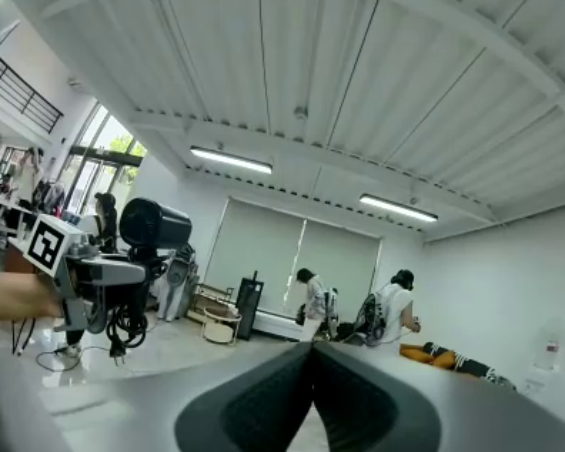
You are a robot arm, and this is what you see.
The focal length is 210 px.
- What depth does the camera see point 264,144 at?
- Approximately 8.7 feet
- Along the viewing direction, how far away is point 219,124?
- Approximately 9.0 feet
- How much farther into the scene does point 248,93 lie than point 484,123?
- Approximately 2.5 feet
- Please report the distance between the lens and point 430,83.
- Approximately 4.1 feet
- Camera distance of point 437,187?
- Approximately 8.1 feet
